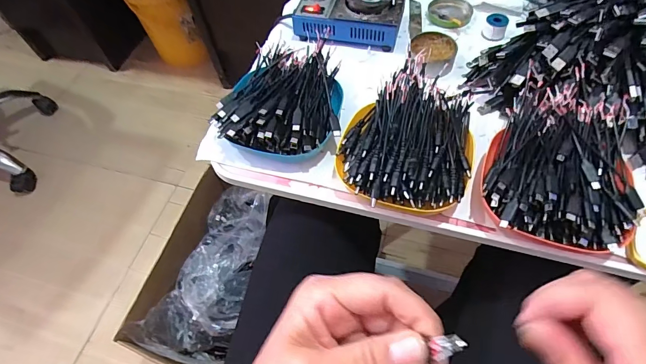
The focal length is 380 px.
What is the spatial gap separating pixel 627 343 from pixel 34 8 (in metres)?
1.811

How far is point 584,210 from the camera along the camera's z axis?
1.074ft

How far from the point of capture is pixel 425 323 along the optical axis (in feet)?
0.610

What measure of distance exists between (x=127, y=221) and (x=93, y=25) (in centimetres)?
69.4

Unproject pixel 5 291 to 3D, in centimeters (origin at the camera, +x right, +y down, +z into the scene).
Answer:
(-83.7, 29.0, 99.6)

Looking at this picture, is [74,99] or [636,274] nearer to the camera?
[636,274]

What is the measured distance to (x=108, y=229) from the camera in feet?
3.383

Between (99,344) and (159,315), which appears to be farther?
(99,344)

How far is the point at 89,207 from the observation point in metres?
1.089

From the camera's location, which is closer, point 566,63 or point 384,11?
point 566,63

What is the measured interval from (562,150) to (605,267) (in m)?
0.117

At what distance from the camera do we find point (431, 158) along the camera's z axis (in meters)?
0.377

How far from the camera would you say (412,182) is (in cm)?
36.5

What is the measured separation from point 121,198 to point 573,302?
114.2 centimetres

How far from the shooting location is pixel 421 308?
0.619ft

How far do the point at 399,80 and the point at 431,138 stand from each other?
80 mm

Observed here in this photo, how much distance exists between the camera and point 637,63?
0.395 m

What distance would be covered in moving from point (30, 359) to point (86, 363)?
14.0 cm

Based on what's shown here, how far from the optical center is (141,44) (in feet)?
4.586

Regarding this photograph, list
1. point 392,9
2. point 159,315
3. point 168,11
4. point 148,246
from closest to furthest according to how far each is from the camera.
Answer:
point 392,9
point 159,315
point 148,246
point 168,11

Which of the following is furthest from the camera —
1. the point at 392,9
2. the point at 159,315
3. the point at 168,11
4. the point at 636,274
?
the point at 168,11

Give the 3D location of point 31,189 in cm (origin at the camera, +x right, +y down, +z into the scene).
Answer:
(-87.9, 2.2, 113.9)

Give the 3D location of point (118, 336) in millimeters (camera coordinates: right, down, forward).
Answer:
(-337, 255, 623)
